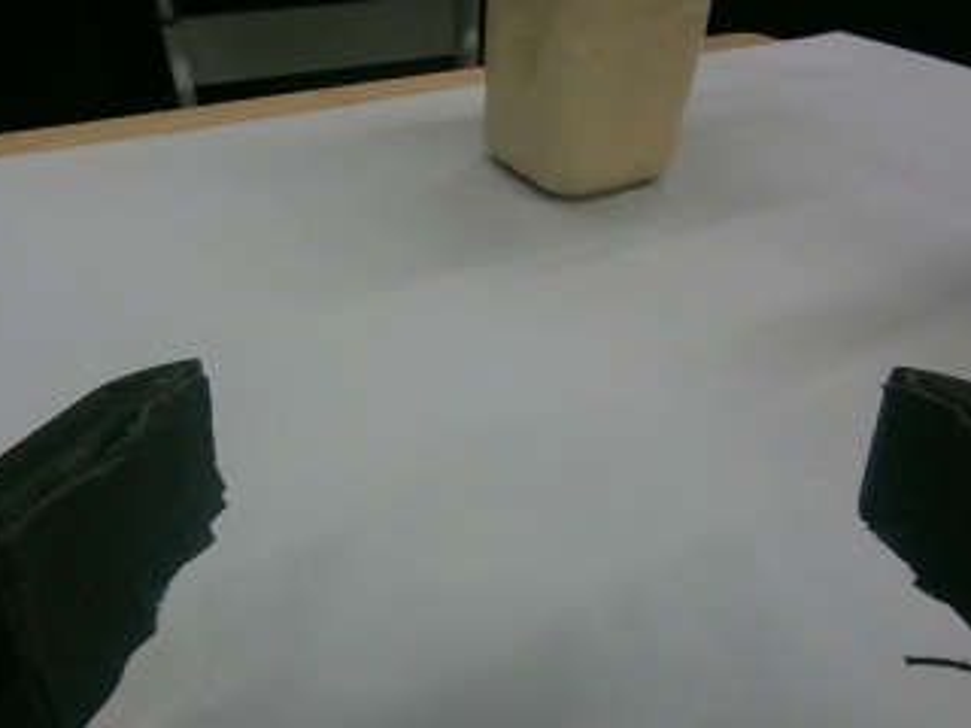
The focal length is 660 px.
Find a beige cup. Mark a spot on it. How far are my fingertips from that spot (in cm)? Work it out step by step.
Where the fingertips would meet: at (536, 402), depth ~ 11.2 cm
Beige cup: at (593, 92), depth ~ 28.5 cm
Forward = object depth - fingertip depth = 28.5 - 11.2 = 17.3 cm
Right of the fingertips ~ 4.1 cm
Down from the fingertips ~ -12.4 cm
Straight-line distance = sqrt(forward**2 + right**2 + down**2) = sqrt(17.3**2 + 4.1**2 + (-12.4)**2) = 21.7 cm
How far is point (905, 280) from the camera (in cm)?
28.1
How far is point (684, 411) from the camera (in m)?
0.214
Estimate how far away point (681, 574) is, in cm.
16.8
